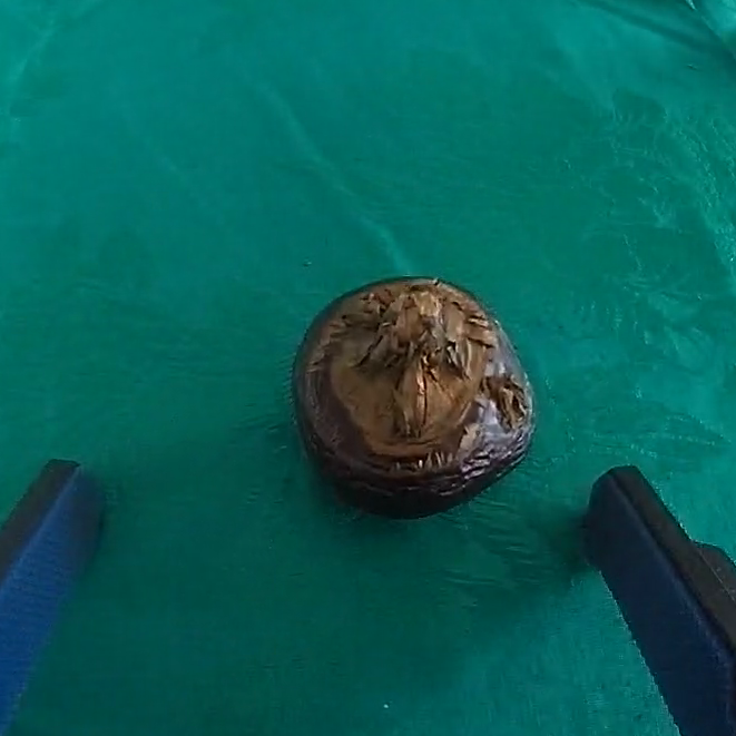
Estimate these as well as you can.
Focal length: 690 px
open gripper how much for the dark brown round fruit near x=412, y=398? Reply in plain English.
I'd put it at 0.038 m.
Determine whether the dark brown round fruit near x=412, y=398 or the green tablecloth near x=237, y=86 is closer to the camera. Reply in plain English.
The dark brown round fruit is closer to the camera.
